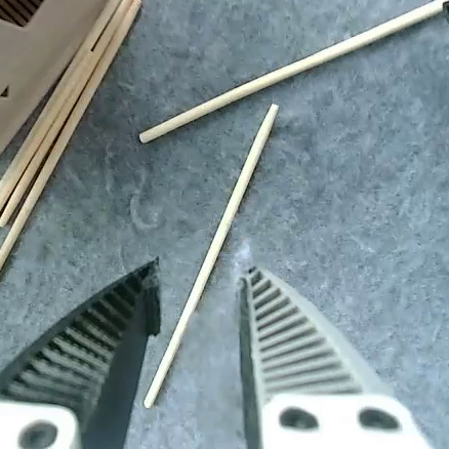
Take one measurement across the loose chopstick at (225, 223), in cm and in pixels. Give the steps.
Real size ~ 19.0 cm
Opposite edges: (148, 407), (275, 105)
Apparent size = sqrt((275 - 148)**2 + (407 - 105)**2) = 328 px
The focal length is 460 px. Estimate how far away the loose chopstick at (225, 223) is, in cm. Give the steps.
Depth = focal length * real size / apparent size = 460 * 19.0 / 328 = 26.6 cm
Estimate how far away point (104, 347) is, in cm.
9.8
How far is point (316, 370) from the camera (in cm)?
8.7
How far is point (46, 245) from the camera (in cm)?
27.9
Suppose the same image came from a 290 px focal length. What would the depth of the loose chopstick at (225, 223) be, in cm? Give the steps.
Depth = focal length * real size / apparent size = 290 * 19.0 / 328 = 16.8 cm
